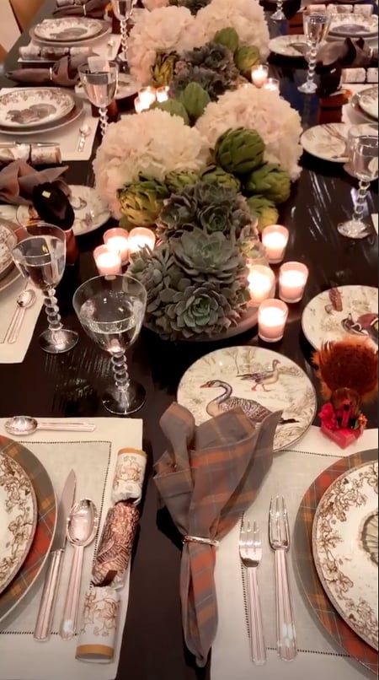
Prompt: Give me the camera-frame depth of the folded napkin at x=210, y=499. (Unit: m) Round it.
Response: 0.93

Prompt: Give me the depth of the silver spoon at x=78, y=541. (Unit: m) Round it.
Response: 0.94

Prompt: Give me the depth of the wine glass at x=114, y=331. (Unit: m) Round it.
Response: 1.05

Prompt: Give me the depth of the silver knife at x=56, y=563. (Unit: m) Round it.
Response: 0.92

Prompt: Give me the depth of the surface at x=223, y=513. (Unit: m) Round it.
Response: 0.96

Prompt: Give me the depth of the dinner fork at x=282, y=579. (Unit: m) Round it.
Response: 0.90

